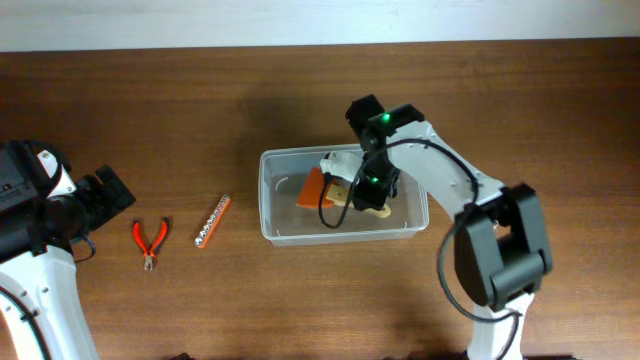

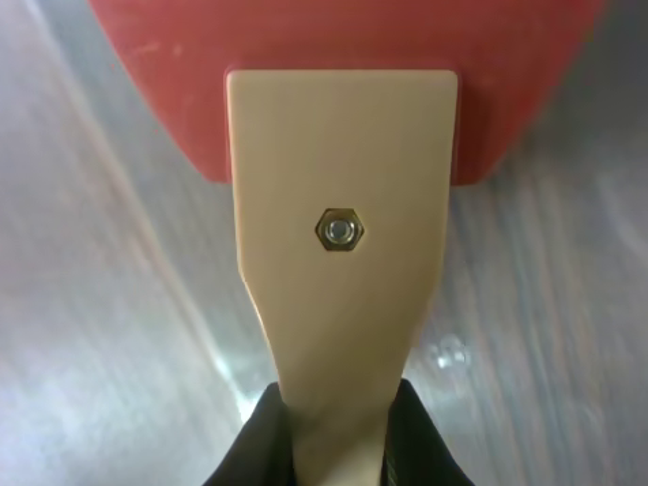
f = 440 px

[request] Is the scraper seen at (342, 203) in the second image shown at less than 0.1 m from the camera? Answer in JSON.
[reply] {"value": true}
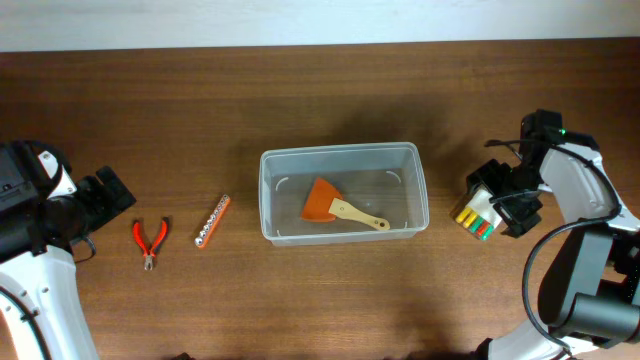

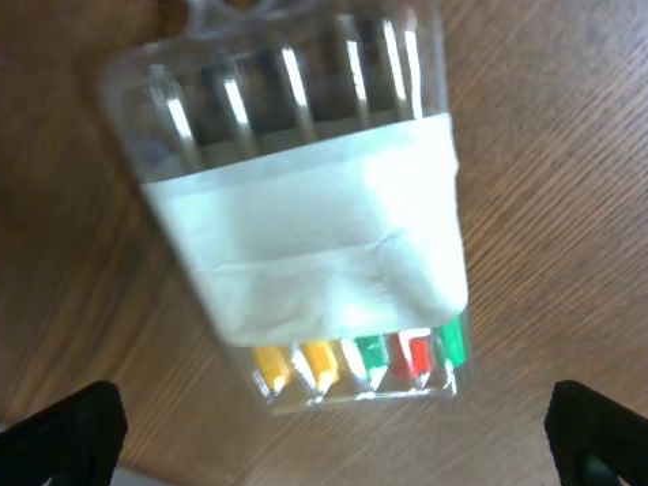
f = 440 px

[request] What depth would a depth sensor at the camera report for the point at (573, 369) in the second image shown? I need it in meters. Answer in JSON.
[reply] {"value_m": 0.135}
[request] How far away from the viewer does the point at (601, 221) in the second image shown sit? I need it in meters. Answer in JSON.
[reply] {"value_m": 0.120}
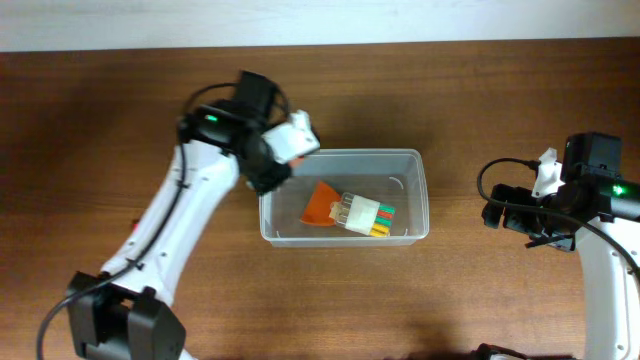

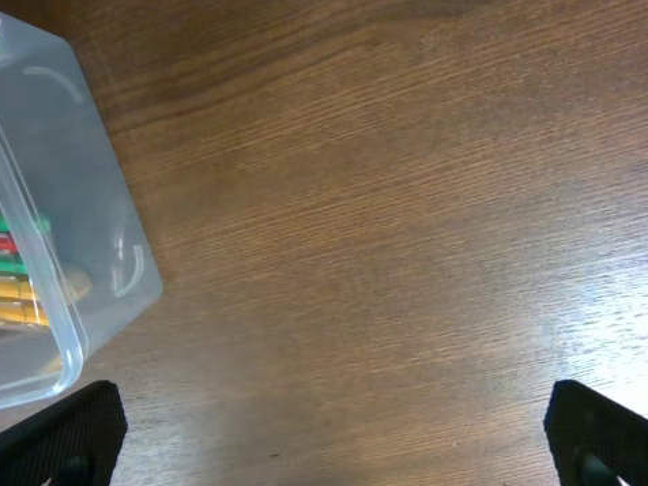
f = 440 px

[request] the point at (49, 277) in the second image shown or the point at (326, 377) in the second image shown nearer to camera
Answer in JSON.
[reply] {"value": "point at (326, 377) in the second image shown"}
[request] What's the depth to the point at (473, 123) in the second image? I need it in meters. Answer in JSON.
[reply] {"value_m": 0.068}
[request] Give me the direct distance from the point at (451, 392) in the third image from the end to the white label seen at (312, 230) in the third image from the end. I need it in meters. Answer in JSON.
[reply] {"value_m": 0.100}
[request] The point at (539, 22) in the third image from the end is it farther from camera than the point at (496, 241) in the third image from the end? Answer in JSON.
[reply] {"value": false}
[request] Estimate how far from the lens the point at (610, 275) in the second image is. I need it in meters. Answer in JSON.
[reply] {"value_m": 0.124}
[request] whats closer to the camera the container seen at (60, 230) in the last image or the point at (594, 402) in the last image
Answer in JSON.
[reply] {"value": "point at (594, 402) in the last image"}
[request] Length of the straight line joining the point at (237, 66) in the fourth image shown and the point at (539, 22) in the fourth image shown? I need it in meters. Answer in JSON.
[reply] {"value_m": 0.072}
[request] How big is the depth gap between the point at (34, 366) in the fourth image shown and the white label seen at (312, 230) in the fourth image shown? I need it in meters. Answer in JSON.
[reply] {"value_m": 0.067}
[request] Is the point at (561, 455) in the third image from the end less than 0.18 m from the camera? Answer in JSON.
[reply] {"value": true}
